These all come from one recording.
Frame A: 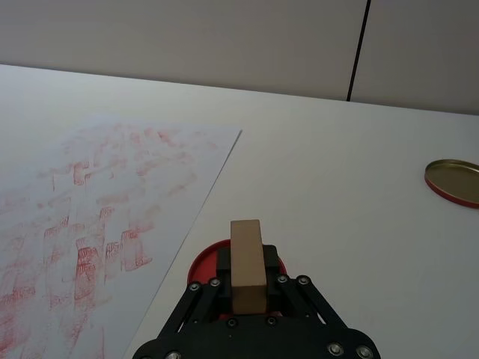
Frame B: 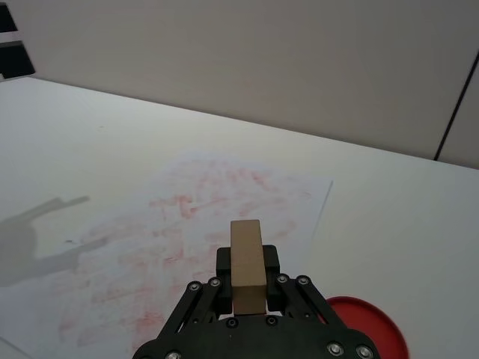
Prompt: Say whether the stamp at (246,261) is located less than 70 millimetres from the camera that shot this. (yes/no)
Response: no

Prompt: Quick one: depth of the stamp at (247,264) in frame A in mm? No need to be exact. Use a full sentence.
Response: The range from the camera to the stamp at (247,264) in frame A is 151 millimetres.

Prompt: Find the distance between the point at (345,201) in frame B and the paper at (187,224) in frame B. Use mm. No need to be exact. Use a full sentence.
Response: Measured in 3D, the distance from the point at (345,201) in frame B to the paper at (187,224) in frame B is 179 millimetres.

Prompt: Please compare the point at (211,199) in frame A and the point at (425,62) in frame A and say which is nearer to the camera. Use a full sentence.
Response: Of the point at (425,62) in frame A and the point at (211,199) in frame A, the one nearer the lens is the point at (211,199) in frame A.

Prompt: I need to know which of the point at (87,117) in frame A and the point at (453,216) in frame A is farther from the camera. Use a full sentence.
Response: Of the pair the point at (87,117) in frame A and the point at (453,216) in frame A, the one farther out is the point at (87,117) in frame A.

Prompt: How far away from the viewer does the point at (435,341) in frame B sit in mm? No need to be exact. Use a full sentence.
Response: The point at (435,341) in frame B has a depth from the camera of 205 millimetres.

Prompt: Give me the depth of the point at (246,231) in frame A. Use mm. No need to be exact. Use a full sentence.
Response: Along the camera's viewing axis, the point at (246,231) in frame A is 165 millimetres out.

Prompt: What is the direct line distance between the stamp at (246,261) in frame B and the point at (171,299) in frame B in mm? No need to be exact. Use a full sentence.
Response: A straight line from the stamp at (246,261) in frame B to the point at (171,299) in frame B would be 110 millimetres long.

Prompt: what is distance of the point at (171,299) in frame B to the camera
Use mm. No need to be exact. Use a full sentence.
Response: The depth of the point at (171,299) in frame B is 231 millimetres.

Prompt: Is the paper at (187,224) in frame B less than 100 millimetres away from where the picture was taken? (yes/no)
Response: no

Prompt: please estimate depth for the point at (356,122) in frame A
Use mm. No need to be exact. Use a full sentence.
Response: Along the camera's viewing axis, the point at (356,122) in frame A is 364 millimetres out.

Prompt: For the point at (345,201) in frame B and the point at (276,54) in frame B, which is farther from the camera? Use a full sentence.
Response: Between the point at (345,201) in frame B and the point at (276,54) in frame B, the one lying at greater depth is the point at (276,54) in frame B.

